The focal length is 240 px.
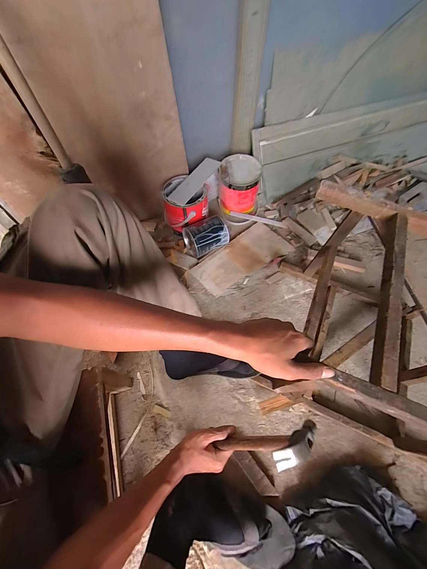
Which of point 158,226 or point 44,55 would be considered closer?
point 44,55

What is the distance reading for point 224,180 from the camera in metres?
0.808

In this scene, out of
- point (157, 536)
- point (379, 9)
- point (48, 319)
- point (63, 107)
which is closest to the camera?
point (48, 319)

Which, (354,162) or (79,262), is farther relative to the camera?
(354,162)

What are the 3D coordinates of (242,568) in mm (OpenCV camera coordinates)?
(60, 580, 482)

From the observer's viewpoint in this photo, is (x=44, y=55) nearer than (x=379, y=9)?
Yes

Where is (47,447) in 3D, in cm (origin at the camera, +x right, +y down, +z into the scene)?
(-25.0, 24.6, 35.7)

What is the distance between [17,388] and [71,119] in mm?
667

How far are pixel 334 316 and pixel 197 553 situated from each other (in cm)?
67.1

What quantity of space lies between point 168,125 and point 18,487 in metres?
0.869

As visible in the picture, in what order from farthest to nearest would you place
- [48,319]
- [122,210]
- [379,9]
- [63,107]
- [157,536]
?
[379,9] → [63,107] → [157,536] → [122,210] → [48,319]

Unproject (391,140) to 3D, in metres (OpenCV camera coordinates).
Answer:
(0.754, -0.608, 1.000)

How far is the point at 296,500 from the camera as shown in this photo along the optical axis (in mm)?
513

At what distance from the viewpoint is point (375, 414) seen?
600 millimetres

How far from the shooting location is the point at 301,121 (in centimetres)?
87.4

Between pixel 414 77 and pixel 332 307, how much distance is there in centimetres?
88.4

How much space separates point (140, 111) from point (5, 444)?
0.779 m

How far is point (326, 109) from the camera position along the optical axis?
0.891 m

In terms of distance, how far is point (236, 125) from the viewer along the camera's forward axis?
87.5 centimetres

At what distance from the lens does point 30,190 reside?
648mm

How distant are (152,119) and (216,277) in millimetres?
501

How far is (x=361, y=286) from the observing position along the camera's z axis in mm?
789

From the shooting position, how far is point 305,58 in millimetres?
791
